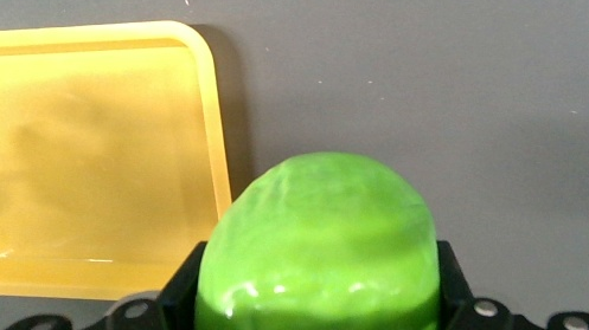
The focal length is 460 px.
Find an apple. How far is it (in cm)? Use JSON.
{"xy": [317, 269], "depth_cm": 12.5}
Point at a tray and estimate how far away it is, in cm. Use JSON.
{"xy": [82, 150], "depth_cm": 43.9}
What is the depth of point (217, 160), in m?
0.391
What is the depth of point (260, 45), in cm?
39.1
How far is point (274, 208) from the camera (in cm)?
14.0
